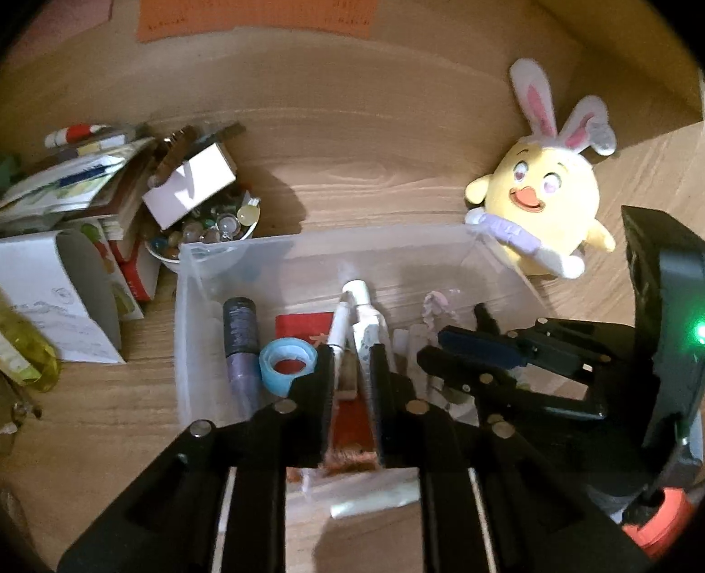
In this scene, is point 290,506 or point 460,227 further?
point 460,227

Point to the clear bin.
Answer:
(182, 316)

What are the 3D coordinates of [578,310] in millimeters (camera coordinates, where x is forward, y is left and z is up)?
(312, -332, -37)

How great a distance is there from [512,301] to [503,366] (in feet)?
0.33

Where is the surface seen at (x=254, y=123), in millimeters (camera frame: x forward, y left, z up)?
(216, 91, 150)

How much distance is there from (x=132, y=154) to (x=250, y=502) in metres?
0.20

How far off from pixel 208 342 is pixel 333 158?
21.6 cm

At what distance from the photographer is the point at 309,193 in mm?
297

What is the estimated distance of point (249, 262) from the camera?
0.608 ft

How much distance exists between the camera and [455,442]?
6.2 centimetres

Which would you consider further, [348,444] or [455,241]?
[455,241]

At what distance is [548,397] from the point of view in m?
0.09

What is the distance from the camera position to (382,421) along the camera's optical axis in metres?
0.07

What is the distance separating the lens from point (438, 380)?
0.18m

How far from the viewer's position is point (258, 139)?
0.751 feet

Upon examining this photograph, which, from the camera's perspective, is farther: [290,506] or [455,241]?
[455,241]

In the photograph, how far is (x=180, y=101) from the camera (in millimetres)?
168

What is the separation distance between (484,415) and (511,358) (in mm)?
52
